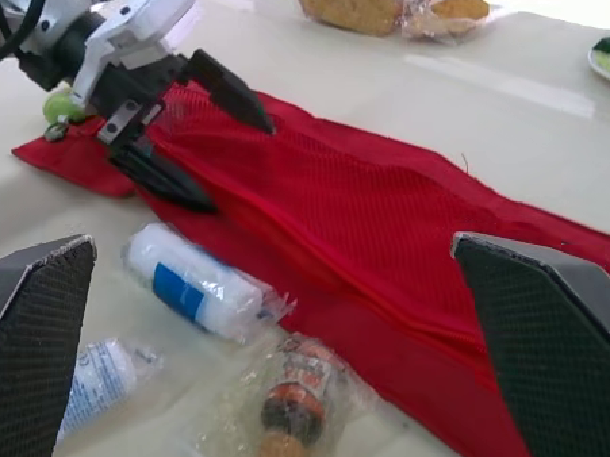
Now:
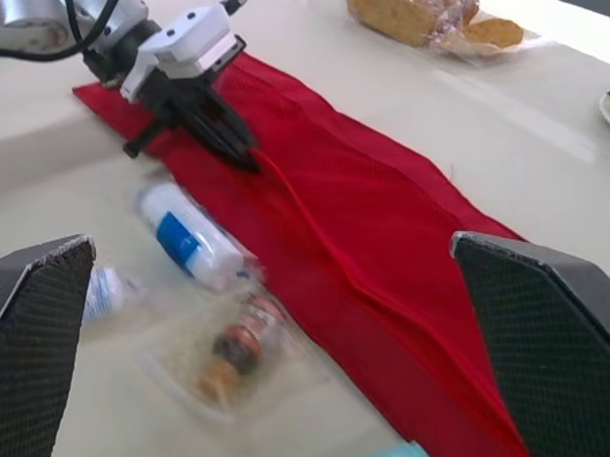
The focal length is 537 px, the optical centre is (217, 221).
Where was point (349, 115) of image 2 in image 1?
[331, 119]
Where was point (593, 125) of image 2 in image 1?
[586, 82]
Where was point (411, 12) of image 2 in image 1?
[372, 1]
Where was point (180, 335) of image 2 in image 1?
[216, 408]
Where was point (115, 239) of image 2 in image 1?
[108, 304]
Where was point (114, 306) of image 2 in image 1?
[127, 387]
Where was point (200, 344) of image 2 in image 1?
[245, 415]
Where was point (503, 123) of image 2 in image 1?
[498, 97]
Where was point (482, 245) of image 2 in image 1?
on the gripper
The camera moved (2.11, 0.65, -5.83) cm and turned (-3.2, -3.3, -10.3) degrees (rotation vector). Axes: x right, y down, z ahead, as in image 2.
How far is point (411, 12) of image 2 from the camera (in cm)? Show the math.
Same point in image 1: (372, 1)
Lens distortion: small
Corrected for the turn = (372, 1) rotated by (3.2, 3.3, 10.3) degrees = (452, -4)
Shift in x = 452 - 411 = 41 px
Pixels from centre = 452 - 217 = 235 px
Depth = (focal length * move right - pixels from centre * move ahead) / shift = (537 * 2.11 - 235 * (-5.83)) / 41 = (1133.07 - (-1370.05)) / 41 = 2503.12 / 41 = 61.1 cm
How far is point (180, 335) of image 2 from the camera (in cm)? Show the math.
Same point in image 1: (216, 408)
Lens distortion: small
Corrected for the turn = (216, 408) rotated by (3.2, 3.3, 10.3) degrees = (216, 375)
Shift in y = 375 - 335 = 40 px
Pixels from centre = 375 - 221 = 154 px
Depth = (focal length * move down - pixels from centre * move ahead) / shift = (537 * 0.65 - 154 * (-5.83)) / 40 = (349.05 - (-897.82)) / 40 = 1246.87 / 40 = 31.2 cm
